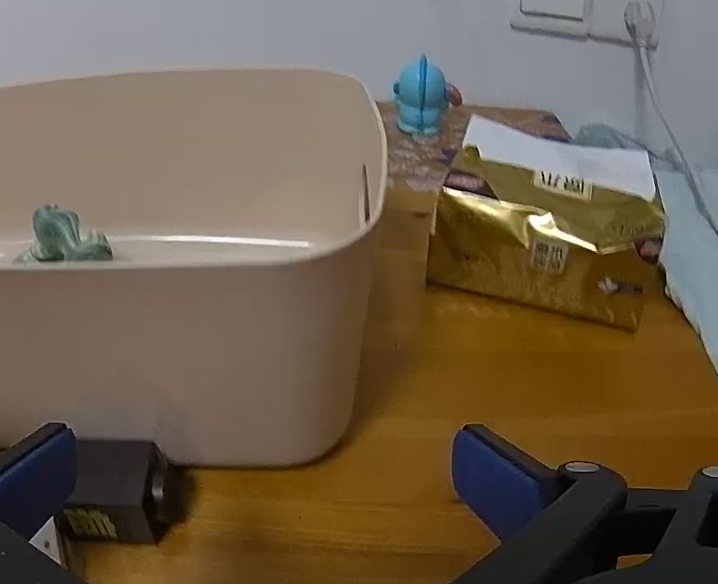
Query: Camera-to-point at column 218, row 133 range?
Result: 36.4 centimeters
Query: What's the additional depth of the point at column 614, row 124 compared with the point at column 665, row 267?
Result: 27.0 centimeters
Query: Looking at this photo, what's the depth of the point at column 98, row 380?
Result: 21.4 centimeters
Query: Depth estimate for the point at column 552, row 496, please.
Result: 10.0 centimeters
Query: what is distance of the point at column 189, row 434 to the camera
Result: 23.8 centimeters
